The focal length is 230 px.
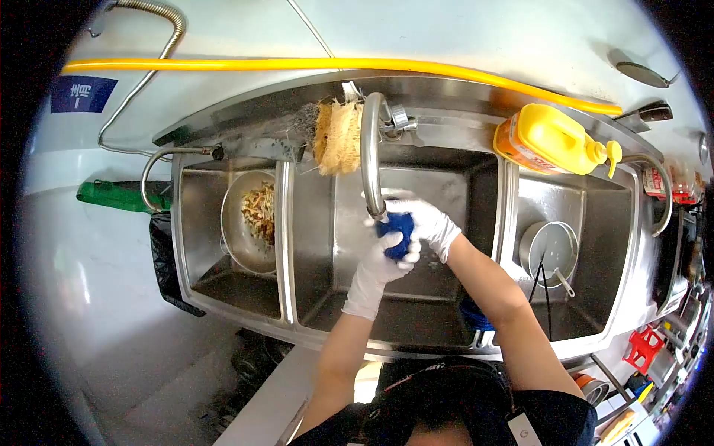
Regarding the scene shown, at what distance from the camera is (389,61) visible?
28.2 cm

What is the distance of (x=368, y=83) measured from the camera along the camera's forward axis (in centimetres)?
37.9

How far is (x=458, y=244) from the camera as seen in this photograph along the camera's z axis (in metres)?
0.374

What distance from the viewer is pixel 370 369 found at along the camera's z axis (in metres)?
1.011

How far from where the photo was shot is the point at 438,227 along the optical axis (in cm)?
39.2

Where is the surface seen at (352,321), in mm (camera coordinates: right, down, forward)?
(-33, 150, 376)

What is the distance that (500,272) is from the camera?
1.056 ft

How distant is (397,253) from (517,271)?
0.572m

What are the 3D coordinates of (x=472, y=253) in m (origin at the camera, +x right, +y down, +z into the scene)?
(0.168, 0.030, 0.353)

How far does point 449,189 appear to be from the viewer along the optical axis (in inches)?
27.69

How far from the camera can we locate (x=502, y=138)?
1.141 feet

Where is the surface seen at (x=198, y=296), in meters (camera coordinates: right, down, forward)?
(-0.696, 0.249, 0.698)

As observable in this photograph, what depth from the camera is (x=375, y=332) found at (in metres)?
0.545

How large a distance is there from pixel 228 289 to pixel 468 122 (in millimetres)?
924
